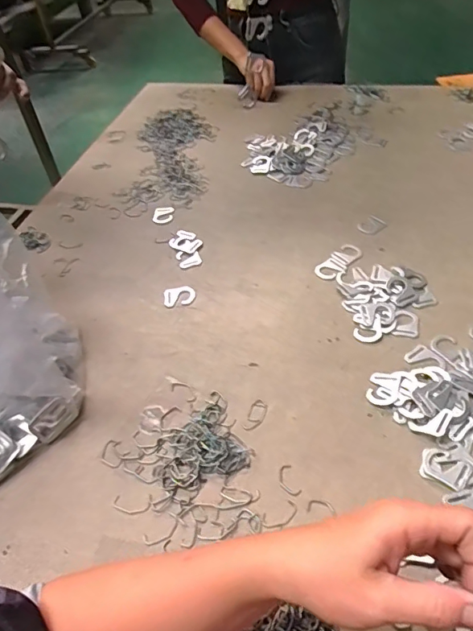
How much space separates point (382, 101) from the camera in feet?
3.602

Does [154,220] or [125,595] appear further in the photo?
[154,220]

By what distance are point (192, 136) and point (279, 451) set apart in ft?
2.626

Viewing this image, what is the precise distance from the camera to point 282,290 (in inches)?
26.97

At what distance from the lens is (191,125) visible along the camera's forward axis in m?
1.098

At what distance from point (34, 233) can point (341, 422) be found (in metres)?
0.616

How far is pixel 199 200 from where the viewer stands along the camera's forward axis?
0.878 metres

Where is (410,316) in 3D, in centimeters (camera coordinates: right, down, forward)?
(23.1, 0.2, 62.1)

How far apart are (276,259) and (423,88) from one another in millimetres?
688

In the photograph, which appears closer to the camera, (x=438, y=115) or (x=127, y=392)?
(x=127, y=392)

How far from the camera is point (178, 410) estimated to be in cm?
55.0

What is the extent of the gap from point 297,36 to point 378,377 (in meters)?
0.981

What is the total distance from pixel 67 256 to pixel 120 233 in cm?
10.0

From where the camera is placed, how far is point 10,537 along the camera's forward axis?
47.4cm

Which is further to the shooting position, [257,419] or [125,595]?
[257,419]

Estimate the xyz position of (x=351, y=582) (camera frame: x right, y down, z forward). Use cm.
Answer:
(6.0, 13.8, 24.3)

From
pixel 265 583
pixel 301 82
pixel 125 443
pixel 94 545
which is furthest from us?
pixel 301 82

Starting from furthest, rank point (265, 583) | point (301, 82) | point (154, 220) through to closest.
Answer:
point (301, 82) → point (154, 220) → point (265, 583)

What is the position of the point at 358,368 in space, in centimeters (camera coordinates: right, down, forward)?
(14.8, 6.4, 57.0)

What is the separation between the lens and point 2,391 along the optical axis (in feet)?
1.638

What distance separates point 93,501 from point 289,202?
1.899 ft

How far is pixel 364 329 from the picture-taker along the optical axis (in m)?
0.607

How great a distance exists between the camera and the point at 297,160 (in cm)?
92.4
